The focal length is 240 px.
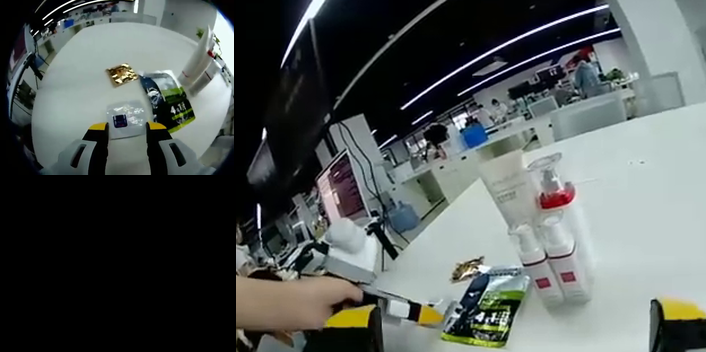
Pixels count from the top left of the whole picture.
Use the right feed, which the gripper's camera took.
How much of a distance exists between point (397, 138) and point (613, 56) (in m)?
5.596

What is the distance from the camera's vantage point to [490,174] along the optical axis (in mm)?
272

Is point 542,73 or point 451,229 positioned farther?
point 542,73

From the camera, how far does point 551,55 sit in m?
4.958

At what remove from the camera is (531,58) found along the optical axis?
5087 mm

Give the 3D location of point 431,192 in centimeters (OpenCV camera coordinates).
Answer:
(-72.2, 28.2, 422.5)

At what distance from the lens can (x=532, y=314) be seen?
254 mm

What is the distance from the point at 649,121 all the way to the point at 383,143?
232.23 inches

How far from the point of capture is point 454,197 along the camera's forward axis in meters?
3.269

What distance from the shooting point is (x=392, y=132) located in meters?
5.811

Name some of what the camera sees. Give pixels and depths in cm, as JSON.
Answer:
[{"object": "tall white tube", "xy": [505, 194], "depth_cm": 27.0}]

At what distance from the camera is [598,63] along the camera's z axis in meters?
4.617

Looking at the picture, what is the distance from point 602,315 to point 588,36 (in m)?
6.051

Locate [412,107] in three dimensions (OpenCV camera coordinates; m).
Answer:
(-1.480, -1.698, 5.646)

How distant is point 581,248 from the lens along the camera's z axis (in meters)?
0.225

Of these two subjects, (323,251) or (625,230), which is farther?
(625,230)

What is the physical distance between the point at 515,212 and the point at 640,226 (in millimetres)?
208

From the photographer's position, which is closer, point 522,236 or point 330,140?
point 522,236
